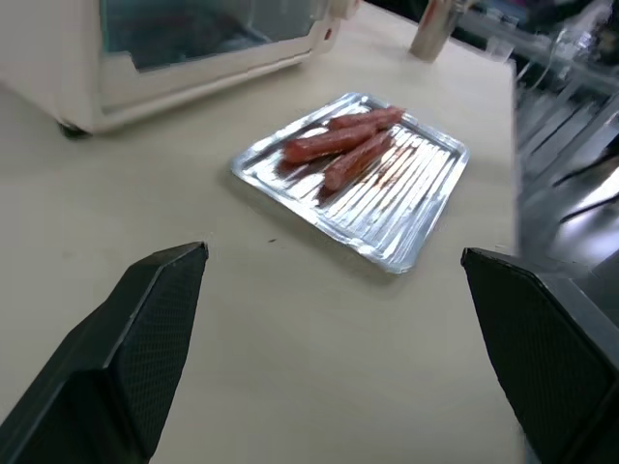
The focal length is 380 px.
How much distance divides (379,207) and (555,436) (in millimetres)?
223

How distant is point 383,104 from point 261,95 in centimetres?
14.2

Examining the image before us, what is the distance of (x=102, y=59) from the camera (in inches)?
8.13

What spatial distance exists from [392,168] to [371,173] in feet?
0.082

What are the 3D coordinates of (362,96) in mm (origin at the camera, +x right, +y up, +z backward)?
(57, 148, -410)

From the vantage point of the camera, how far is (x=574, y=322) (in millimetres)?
63

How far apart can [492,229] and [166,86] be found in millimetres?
263

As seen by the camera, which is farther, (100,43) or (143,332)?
(100,43)

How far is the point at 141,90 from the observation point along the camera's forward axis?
243 mm

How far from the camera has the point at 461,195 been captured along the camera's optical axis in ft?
1.056

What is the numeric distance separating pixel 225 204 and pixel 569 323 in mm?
197

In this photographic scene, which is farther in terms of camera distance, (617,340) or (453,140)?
(453,140)

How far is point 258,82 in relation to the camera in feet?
1.195

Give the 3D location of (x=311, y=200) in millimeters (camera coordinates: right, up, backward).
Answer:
(2, 22, -263)

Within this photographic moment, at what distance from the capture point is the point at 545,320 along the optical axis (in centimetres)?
6.8

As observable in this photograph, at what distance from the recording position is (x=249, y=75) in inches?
13.29

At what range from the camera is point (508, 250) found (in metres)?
0.280

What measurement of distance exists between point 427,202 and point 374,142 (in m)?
0.074

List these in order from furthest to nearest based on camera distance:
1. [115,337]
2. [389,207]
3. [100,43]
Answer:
[389,207] → [100,43] → [115,337]

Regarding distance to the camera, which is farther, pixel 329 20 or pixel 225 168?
pixel 329 20

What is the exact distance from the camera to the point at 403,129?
38.8 centimetres

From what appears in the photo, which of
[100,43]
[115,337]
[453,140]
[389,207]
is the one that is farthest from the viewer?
[453,140]

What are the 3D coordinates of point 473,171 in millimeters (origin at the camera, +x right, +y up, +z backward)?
(156, 59, -361)
